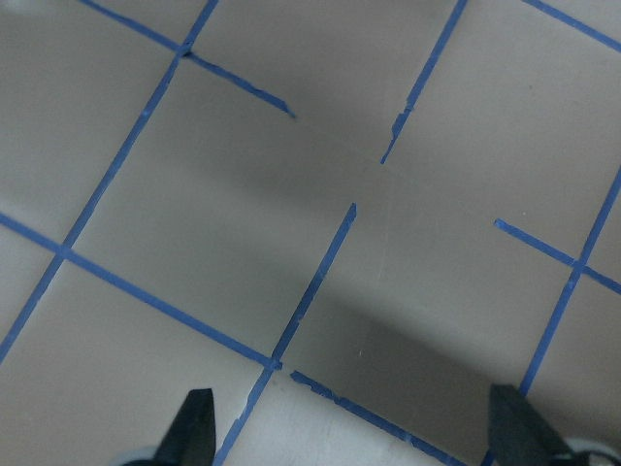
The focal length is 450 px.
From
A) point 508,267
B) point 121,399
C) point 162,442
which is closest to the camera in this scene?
point 162,442

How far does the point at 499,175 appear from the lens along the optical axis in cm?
48.6

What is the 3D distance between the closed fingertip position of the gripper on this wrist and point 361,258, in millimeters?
312

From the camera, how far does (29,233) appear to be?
1.491 ft

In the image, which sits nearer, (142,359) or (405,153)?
(142,359)

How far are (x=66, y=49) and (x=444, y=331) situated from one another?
496 millimetres

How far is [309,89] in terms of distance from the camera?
0.484 m

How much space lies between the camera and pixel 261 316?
0.459 meters

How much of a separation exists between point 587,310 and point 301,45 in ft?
1.375

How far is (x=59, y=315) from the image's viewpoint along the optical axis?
1.471 ft

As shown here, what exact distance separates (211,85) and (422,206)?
25.9cm

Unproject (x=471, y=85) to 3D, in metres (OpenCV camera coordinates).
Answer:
(0.172, -0.161, 0.494)

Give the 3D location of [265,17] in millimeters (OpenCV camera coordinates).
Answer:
(-54, -234, 489)

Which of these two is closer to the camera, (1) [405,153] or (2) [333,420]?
(2) [333,420]

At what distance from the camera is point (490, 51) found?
0.500 metres

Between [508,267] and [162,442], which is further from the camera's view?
[508,267]

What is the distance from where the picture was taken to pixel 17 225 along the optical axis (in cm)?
45.4

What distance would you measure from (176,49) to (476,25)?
1.091 feet

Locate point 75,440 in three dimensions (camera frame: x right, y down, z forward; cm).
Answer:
(-23.5, 20.4, 43.8)

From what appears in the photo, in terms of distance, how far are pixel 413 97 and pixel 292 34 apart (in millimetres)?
149

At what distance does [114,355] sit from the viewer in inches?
17.62

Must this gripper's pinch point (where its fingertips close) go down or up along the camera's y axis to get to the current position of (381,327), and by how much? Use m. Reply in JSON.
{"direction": "down", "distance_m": 0.040}

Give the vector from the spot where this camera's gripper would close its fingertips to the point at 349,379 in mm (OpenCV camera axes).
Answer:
(24, 91, 297)

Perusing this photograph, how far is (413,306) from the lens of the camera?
1.534ft

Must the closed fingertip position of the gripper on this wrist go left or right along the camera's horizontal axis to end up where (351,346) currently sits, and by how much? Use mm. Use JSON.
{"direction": "right", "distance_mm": 26}

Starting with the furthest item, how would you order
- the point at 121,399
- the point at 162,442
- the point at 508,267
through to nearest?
the point at 508,267 → the point at 121,399 → the point at 162,442
